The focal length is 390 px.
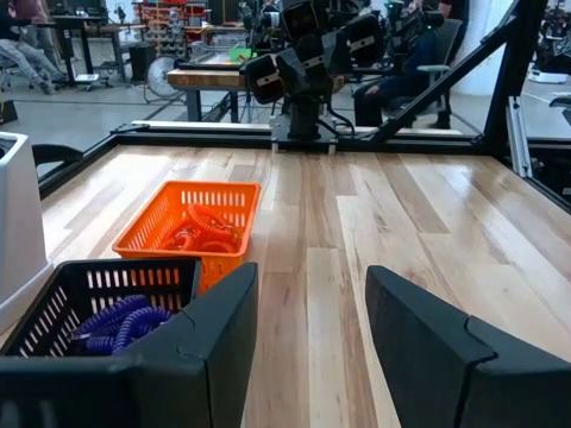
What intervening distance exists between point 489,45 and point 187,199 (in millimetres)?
567

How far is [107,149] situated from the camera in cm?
70.9

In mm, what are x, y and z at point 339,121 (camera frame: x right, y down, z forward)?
(111, -189, 791)

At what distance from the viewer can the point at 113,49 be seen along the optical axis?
12.291ft

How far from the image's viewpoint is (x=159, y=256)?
31.3cm

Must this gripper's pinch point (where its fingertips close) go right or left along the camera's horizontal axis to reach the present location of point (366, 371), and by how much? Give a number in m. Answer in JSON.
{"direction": "right", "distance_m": 0.050}

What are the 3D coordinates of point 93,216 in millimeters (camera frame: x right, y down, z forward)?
(-243, 4, 484)

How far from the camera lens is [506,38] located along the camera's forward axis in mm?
638

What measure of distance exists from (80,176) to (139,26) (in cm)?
344.6

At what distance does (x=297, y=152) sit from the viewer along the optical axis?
715 millimetres

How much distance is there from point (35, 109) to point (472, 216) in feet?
12.318

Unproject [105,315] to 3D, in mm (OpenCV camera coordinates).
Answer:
(-132, 74, 280)

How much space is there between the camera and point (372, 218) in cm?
49.3

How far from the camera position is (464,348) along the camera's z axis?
0.063 m

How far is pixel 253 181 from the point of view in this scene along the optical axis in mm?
597

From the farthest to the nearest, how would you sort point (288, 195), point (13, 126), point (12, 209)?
point (13, 126), point (288, 195), point (12, 209)

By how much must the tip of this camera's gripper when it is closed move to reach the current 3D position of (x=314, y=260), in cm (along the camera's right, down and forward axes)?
(2.1, 2.9, 29.6)

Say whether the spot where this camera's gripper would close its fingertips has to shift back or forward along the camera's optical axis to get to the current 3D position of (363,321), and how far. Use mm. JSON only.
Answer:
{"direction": "forward", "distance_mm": 216}

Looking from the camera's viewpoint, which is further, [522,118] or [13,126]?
[13,126]

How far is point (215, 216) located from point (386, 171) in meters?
0.325

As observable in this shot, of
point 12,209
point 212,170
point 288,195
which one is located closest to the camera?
point 12,209

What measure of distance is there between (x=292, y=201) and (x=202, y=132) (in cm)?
33.6

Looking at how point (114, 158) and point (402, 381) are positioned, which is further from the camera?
point (114, 158)

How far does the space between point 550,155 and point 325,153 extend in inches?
16.22

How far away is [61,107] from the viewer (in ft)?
11.023

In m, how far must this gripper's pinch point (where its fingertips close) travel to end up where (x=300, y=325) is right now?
0.224

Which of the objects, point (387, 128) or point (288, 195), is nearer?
point (288, 195)
